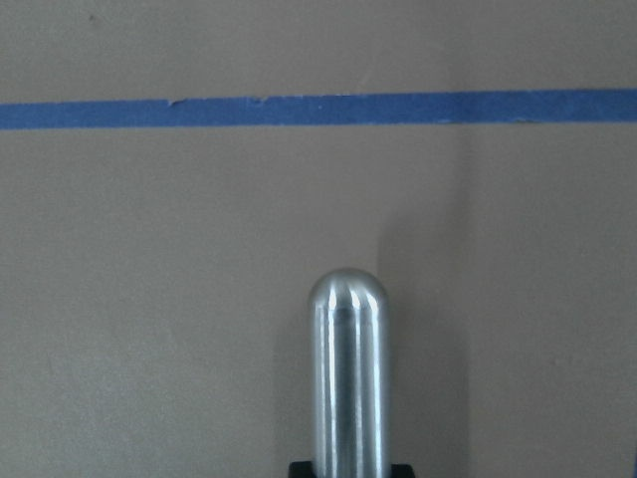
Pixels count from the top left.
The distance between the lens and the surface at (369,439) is 0.142 metres.
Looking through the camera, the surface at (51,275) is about 0.188 metres away.
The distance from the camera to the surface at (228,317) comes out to 0.176 metres.
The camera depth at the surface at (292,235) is 0.166 metres.
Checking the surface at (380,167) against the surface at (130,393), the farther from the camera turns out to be the surface at (130,393).
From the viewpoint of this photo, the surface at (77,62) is 0.170 metres away.
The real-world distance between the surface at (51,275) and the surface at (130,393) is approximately 0.058 metres.
